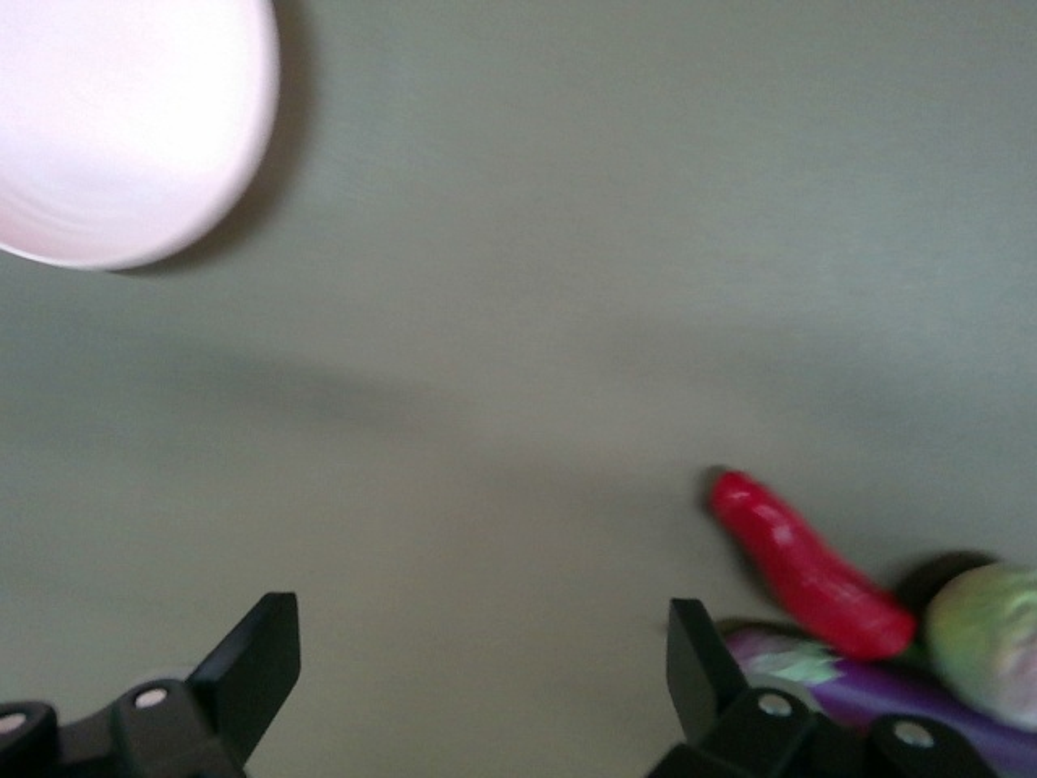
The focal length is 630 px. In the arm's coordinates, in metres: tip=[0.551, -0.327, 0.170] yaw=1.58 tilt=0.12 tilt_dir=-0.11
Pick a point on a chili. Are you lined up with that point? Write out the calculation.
Chili: pixel (804, 564)
Spot straight below the gripper: (508, 444)
Error right in the image: about 0.153 m
Error up in the image: about -0.061 m
Image right, in the arm's axes = (cos(yaw), sin(yaw)) = (cos(1.58), sin(1.58)) = (-0.009, 1.000)
Image up, in the arm's axes = (-sin(yaw), cos(yaw)) = (-1.000, -0.009)
Move = error right * image right + error up * image up = 0.153 * (-0.009, 1.000) + (-0.061) * (-1.000, -0.009) = (0.060, 0.154) m
Target = tip + move = (0.551, -0.327) + (0.060, 0.154) = (0.611, -0.173) m
Distance to move = sqrt(0.060^2 + 0.154^2) = 0.165 m
Lined up (within 0.02 m)? 0.165 >= 0.02, so no
